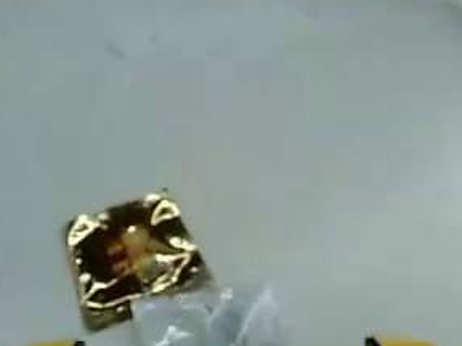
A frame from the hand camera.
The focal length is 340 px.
In the real world, how wide is the crinkled gold foil sachet?
1: 0.8 in 2: 0.4 in 3: 1.4 in 4: 2.5 in
4: 2.5 in
what is distance between the crinkled gold foil sachet at (132,260) and the glossy white table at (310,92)
1: 7.5 in 2: 4.8 in
1: 7.5 in
Depth of the glossy white table from the viewer?
1: 10.1 in 2: 3.5 in 3: 5.9 in 4: 2.1 in
1: 10.1 in
